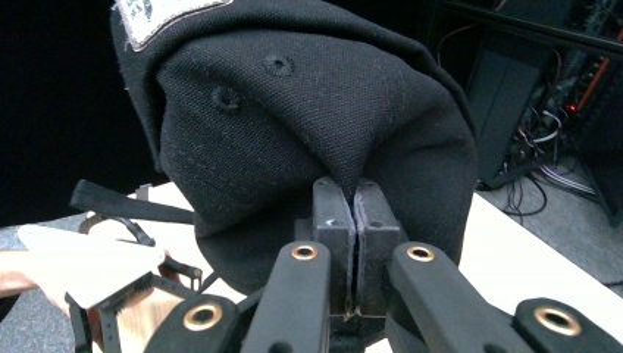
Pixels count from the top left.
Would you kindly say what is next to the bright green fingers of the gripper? The gripper fingers are actually black or dark grey, and a black cap is between and behind them.
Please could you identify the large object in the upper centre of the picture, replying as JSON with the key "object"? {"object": "black cap"}
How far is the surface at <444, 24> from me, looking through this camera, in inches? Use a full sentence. Relative to the camera, the surface at <444, 24> sits at a depth of 47.2 inches.
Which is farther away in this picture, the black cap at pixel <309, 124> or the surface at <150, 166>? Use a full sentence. Between the black cap at pixel <309, 124> and the surface at <150, 166>, the more distant from the lens is the surface at <150, 166>.
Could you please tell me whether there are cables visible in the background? Yes, there are cables.
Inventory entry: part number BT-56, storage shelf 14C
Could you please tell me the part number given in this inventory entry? BT-56
